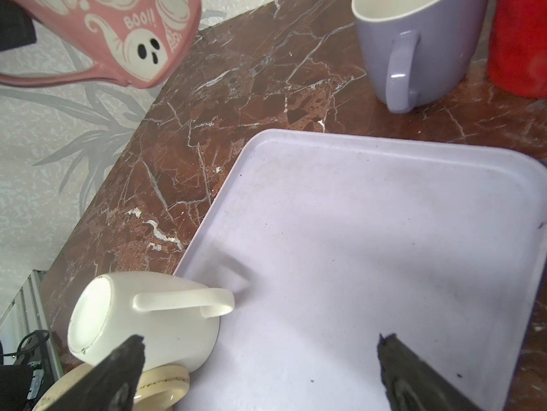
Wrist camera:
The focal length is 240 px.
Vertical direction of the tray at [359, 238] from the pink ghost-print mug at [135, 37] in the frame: down
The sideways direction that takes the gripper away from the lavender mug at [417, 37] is left.
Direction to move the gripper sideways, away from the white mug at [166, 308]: right.
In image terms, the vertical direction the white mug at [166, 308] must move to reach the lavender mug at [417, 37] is up.
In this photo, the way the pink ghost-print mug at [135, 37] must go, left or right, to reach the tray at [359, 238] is right.
